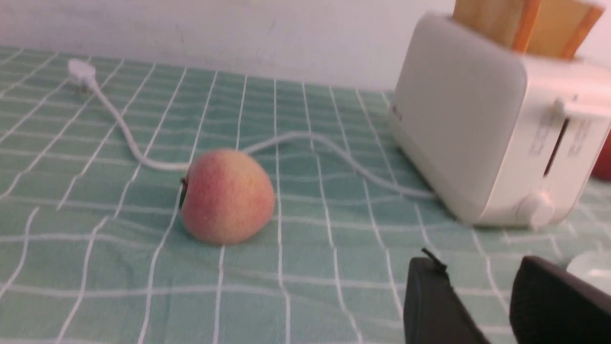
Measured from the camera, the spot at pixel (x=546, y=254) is 43.3 cm away.
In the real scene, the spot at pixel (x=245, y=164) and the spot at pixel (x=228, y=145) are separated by 16.3 cm, point to point.
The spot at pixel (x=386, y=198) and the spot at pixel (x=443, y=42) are 17.9 cm apart.
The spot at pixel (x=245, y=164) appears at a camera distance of 35.1 cm.
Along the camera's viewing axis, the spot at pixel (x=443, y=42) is 47.5 cm out.
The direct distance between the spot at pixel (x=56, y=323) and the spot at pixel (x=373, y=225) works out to 27.5 cm.
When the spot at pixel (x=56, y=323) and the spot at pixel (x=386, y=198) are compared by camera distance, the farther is the spot at pixel (x=386, y=198).
